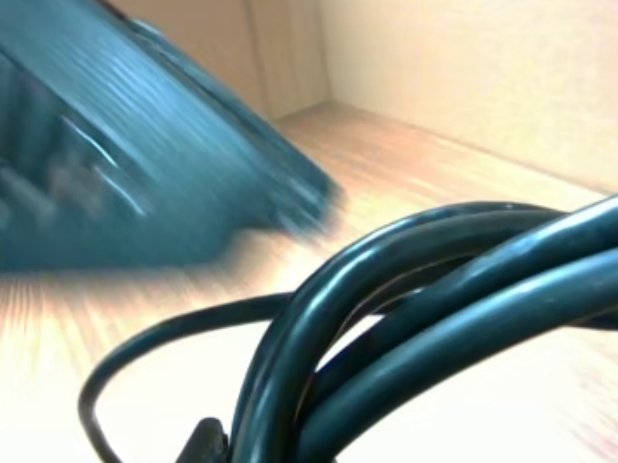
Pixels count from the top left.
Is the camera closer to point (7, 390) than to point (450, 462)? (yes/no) no
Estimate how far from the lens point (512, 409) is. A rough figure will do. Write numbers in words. thirty-five centimetres
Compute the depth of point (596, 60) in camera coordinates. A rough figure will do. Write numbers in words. fifty centimetres
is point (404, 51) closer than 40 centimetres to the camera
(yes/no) no
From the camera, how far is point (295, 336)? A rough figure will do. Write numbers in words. eight centimetres
